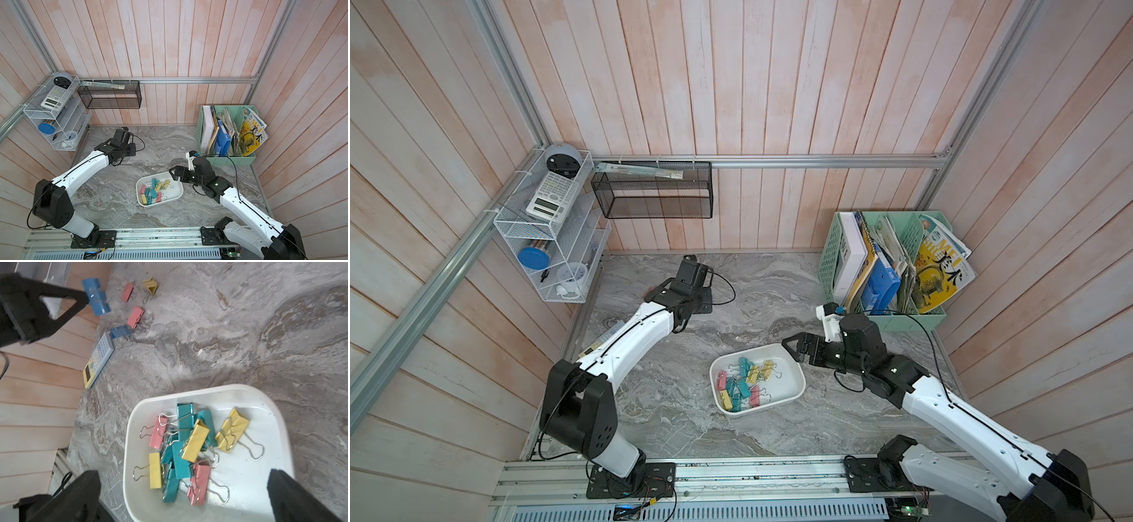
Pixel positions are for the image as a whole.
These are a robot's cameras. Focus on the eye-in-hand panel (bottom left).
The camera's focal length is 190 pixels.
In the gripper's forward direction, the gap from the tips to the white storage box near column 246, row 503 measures 3.1 inches.
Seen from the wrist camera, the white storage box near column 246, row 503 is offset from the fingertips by 3.0 inches to the right.
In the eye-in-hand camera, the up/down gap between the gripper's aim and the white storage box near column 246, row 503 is 6.1 inches down.
